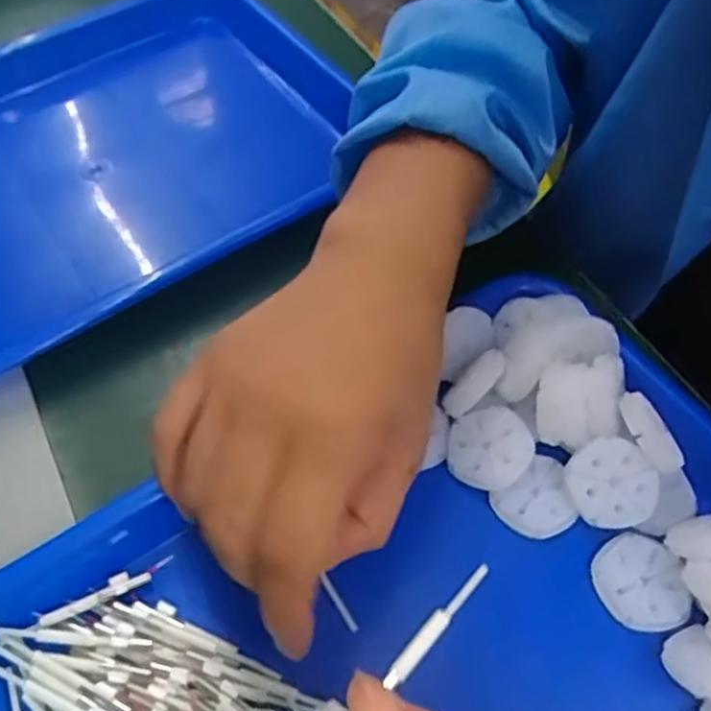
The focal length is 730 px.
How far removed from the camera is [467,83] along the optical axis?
1.091 ft

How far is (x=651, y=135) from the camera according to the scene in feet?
1.119

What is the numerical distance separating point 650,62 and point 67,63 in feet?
1.265

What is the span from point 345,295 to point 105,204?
0.214 meters

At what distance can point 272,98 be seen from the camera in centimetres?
51.1

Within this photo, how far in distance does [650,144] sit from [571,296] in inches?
3.05

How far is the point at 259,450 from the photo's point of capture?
250mm

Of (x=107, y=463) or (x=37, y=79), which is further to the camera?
(x=37, y=79)

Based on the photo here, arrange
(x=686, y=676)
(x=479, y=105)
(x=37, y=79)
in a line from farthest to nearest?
(x=37, y=79)
(x=479, y=105)
(x=686, y=676)

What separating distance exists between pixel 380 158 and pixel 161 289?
0.132 m

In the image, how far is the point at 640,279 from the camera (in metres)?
0.389

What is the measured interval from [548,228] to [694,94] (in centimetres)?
11.6

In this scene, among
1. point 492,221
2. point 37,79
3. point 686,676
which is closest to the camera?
point 686,676

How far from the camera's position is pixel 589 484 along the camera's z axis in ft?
1.084

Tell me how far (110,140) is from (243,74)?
0.114m

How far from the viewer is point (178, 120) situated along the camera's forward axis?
1.649 feet

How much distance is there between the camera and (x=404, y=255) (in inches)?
12.24

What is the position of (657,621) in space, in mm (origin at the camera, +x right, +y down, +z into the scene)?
(122, 108, 315)

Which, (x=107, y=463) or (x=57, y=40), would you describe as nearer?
(x=107, y=463)

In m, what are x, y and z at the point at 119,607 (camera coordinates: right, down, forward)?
(-0.099, 0.105, 0.304)

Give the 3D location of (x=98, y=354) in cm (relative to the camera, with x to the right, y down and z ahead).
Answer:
(-13.7, -0.1, 38.0)

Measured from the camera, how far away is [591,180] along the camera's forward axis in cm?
38.1
